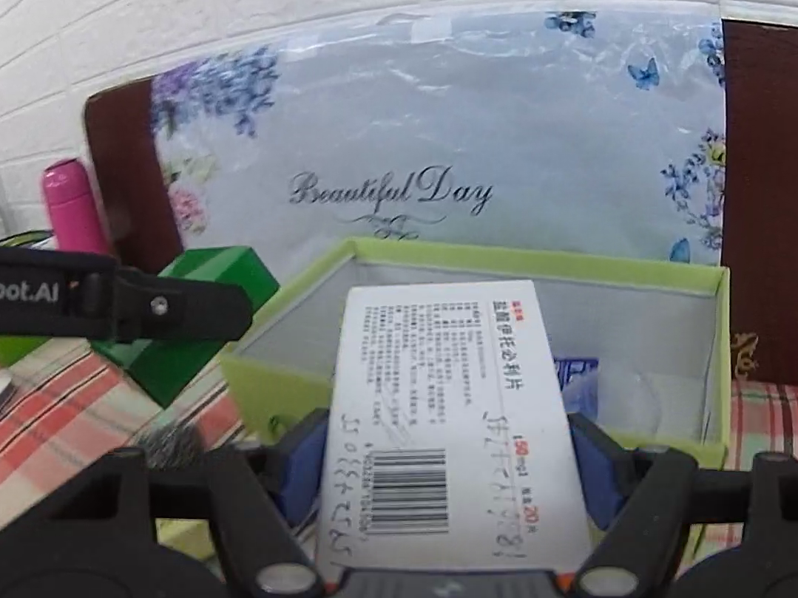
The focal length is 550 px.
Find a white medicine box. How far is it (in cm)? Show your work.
Position in the image: (446, 423)
Endpoints: (329, 423), (569, 426)
Size in the image = √((569 − 329)² + (426 − 423)²) = 240 px
Real size ≈ 5.9 cm
Depth = focal length × real size ÷ size in the image = 550 × 5.9 ÷ 240 = 13.5 cm
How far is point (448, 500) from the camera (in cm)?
11.4
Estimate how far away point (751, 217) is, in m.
0.310
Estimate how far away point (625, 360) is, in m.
0.368
